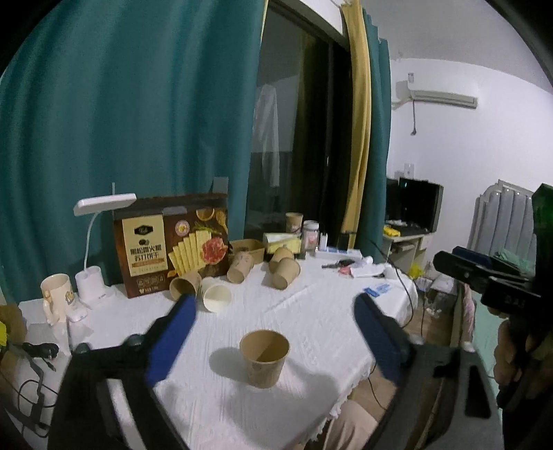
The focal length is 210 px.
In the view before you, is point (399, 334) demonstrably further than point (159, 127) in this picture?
No

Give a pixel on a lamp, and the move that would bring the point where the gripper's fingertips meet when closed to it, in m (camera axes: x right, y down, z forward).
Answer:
(104,206), offset (-0.334, -0.094, 0.186)

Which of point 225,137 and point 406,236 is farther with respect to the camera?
point 406,236

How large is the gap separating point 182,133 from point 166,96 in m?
0.138

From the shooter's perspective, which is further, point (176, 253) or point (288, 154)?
point (288, 154)

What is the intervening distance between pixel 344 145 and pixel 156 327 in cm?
138.8

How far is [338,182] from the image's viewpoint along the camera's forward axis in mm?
1288

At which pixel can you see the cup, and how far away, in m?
(264, 357), 0.323 m

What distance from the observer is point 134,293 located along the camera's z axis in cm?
47.1

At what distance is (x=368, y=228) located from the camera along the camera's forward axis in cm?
123.7

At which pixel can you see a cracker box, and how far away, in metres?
(172, 255), 0.527 metres

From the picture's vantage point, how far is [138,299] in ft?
1.534

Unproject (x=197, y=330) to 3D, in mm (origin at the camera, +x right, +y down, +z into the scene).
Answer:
(-165, 201, 404)

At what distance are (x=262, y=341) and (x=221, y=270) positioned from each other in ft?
1.212

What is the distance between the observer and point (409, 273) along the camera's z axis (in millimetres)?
1666

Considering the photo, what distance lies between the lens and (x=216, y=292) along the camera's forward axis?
0.476 meters

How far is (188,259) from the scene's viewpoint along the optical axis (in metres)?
0.564

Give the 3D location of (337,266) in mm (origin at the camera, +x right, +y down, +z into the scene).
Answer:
(231, 110, 747)

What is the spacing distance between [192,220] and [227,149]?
26.5 centimetres

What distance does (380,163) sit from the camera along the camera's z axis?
1.125 m
